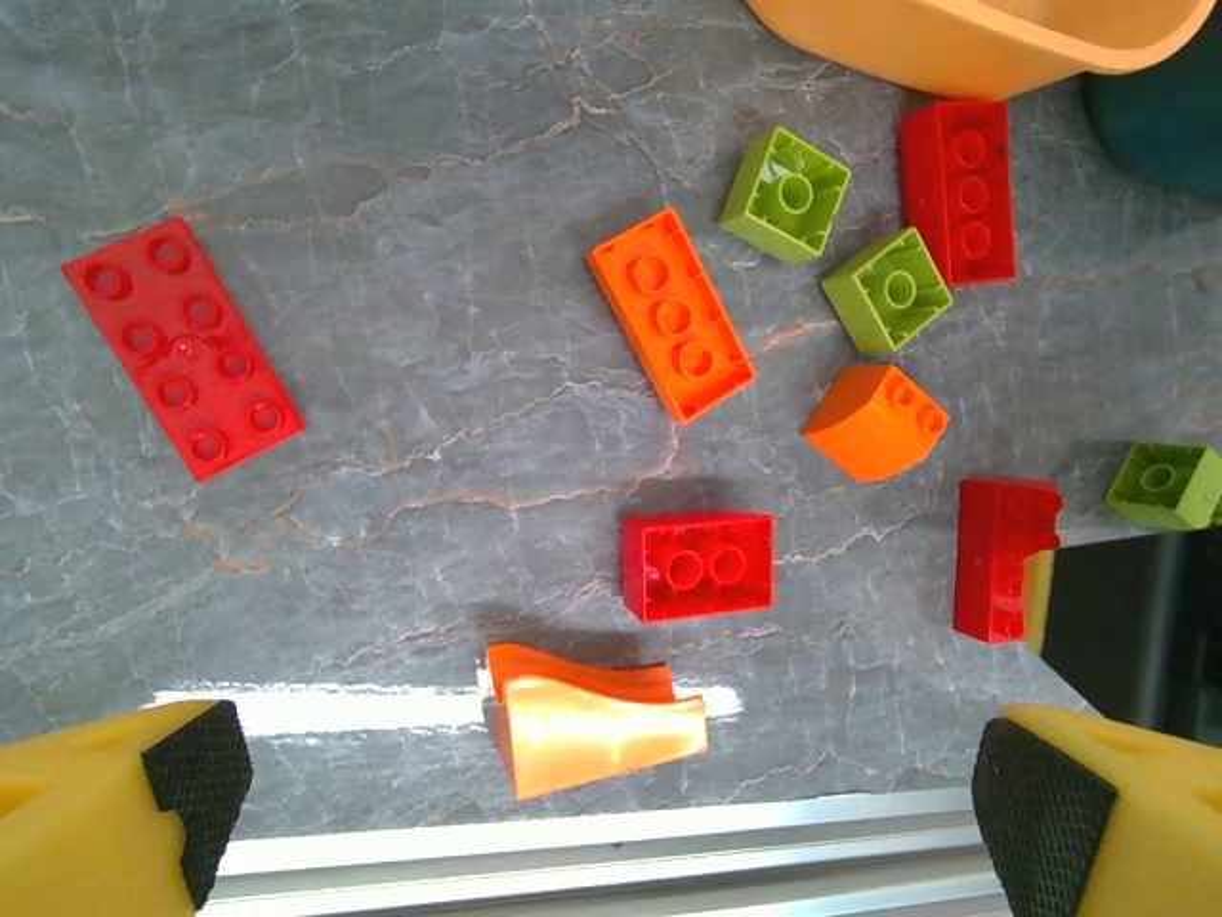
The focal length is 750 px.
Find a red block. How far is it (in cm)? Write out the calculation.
Pixel: (159, 304)
Edges: (122, 242), (249, 457)
Apparent size = sqrt((249 - 122)^2 + (457 - 242)^2) = 250 px
Actual size: about 6.3 cm
Depth = focal length * actual size / apparent size = 750 * 6.3 / 250 = 18.9 cm
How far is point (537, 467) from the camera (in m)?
0.249
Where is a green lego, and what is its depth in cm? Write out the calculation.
Pixel: (787, 191)
Edges: (764, 248), (808, 144)
Apparent size = sqrt((808 - 764)^2 + (248 - 144)^2) = 113 px
Actual size: about 3.6 cm
Depth = focal length * actual size / apparent size = 750 * 3.6 / 113 = 23.9 cm
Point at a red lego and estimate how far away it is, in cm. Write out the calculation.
Pixel: (957, 142)
Edges: (951, 101), (963, 286)
Apparent size = sqrt((963 - 951)^2 + (286 - 101)^2) = 185 px
Actual size: about 6.4 cm
Depth = focal length * actual size / apparent size = 750 * 6.4 / 185 = 25.9 cm
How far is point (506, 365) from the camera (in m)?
0.243
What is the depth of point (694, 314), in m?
0.249
